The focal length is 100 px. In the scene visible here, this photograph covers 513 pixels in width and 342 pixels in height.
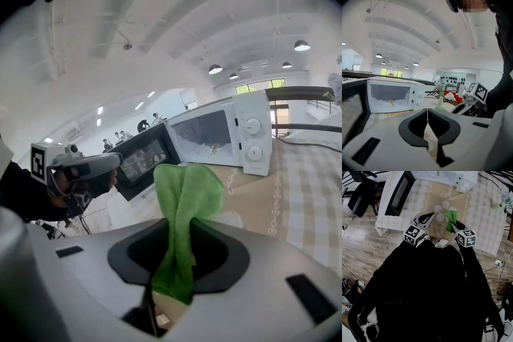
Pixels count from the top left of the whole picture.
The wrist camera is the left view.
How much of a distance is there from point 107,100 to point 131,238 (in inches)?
132.07

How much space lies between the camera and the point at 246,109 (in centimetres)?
18.6

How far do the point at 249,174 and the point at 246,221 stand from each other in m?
0.183

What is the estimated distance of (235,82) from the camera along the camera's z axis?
3.905 metres

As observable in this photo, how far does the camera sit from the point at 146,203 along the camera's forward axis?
1.360 feet

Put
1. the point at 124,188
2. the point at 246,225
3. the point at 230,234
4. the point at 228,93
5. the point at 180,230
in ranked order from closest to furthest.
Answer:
the point at 230,234 → the point at 180,230 → the point at 246,225 → the point at 124,188 → the point at 228,93

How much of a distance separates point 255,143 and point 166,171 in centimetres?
25.7

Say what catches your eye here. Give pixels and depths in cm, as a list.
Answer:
- cloth (187, 199): 10.6 cm

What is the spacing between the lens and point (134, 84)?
2449mm

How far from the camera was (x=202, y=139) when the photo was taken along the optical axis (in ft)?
2.091

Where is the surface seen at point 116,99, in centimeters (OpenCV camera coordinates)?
(-158.1, -199.6, 232.2)

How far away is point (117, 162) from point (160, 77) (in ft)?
13.936

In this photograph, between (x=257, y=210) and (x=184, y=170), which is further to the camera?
(x=257, y=210)

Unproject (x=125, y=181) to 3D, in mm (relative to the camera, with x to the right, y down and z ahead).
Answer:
(-208, 51, 450)

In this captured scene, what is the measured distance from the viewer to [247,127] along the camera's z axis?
198 millimetres

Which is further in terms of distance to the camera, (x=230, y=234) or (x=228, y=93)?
(x=228, y=93)

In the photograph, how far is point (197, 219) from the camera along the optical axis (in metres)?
0.097

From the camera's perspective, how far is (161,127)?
18.33 inches
